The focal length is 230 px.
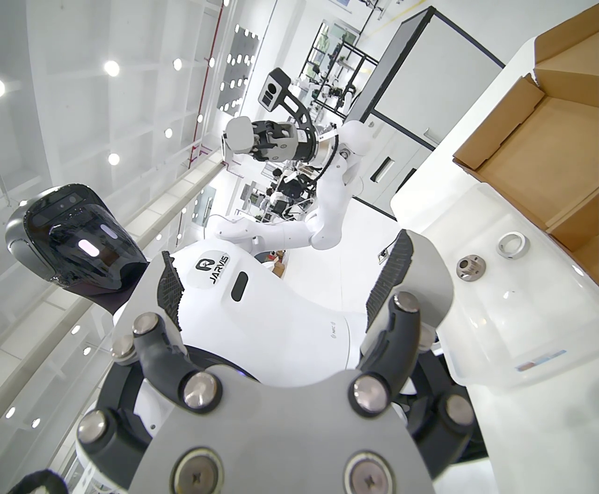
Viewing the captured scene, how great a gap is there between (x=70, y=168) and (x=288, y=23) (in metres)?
4.728

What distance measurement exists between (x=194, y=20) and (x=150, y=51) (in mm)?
1266

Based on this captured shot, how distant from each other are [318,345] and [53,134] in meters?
4.475

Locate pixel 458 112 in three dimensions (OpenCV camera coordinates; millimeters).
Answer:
(668, -499, 821)

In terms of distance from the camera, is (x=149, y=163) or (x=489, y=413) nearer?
(x=489, y=413)

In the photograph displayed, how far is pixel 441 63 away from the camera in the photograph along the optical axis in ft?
2.431

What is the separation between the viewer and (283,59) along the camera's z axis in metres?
4.615

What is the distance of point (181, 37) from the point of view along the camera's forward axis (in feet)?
13.508

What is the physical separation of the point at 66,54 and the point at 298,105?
4.273 m

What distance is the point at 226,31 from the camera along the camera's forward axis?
181.56 inches

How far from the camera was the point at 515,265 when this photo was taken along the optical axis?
0.359 metres

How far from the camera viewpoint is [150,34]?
355.9 centimetres

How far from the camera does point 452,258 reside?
0.492 m

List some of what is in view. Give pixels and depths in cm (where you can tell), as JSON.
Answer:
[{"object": "tray", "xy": [492, 337], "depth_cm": 35.0}, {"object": "hub", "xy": [471, 269], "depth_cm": 42.1}, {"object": "small ring", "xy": [513, 244]}]

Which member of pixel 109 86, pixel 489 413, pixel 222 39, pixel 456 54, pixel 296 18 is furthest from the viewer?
pixel 222 39

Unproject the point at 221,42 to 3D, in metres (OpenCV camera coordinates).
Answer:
(-1.470, -4.385, 4.757)

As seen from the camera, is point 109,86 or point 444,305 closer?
point 444,305

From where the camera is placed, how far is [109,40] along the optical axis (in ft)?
9.972
